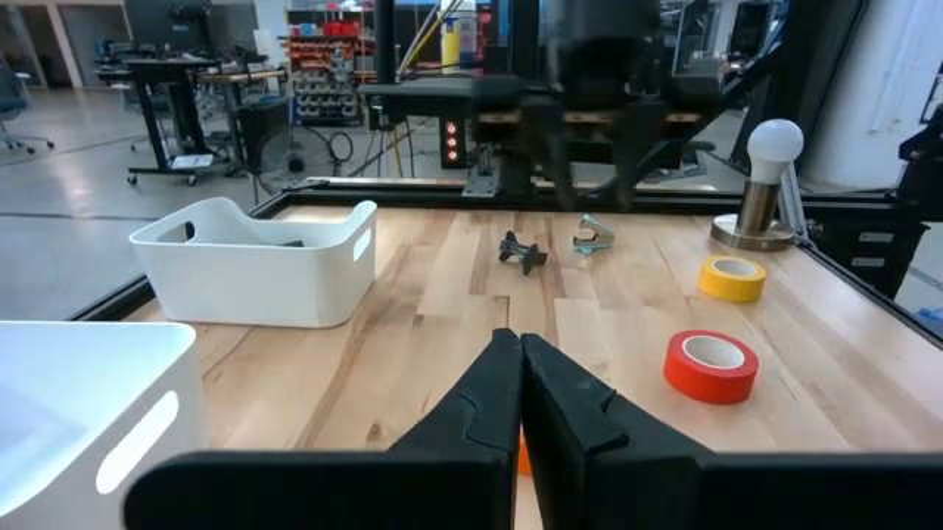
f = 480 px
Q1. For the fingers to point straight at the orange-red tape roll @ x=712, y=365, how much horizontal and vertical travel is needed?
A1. right by 180 mm; down by 148 mm

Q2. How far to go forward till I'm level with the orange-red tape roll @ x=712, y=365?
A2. 237 mm

